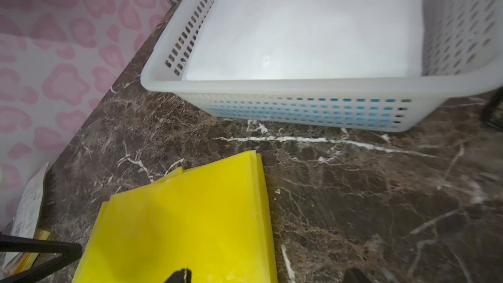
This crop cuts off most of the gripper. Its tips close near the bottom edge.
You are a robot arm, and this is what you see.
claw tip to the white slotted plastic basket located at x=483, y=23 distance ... 216 millimeters
